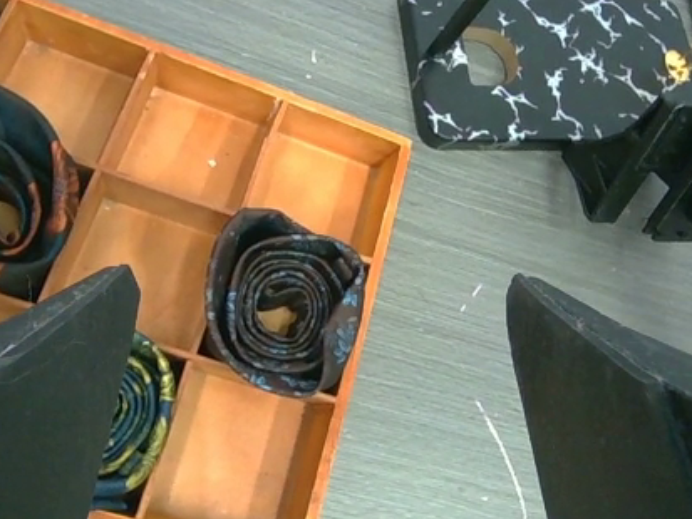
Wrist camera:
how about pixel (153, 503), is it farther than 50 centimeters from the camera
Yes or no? No
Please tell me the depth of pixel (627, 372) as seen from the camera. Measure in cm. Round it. Roughly 9 centimeters
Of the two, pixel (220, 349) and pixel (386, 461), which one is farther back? Pixel (386, 461)
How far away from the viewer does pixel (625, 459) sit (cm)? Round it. Roughly 9 centimeters
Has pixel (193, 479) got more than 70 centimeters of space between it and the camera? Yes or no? No
